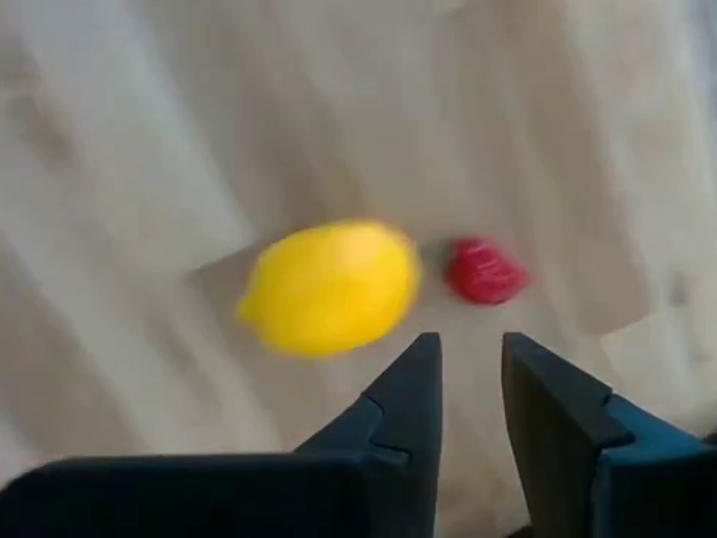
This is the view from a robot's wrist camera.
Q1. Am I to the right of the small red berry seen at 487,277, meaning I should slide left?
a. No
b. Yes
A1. a.

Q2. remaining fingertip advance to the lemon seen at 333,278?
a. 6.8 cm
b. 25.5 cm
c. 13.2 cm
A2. a.

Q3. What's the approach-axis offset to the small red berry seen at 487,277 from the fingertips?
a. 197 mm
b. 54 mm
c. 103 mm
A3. c.

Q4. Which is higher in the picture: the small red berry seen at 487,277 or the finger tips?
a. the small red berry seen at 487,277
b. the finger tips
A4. a.

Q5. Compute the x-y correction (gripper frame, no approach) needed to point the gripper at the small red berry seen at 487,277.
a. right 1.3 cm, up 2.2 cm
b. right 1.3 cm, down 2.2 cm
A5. b.

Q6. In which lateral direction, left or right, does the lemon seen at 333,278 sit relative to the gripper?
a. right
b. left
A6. b.

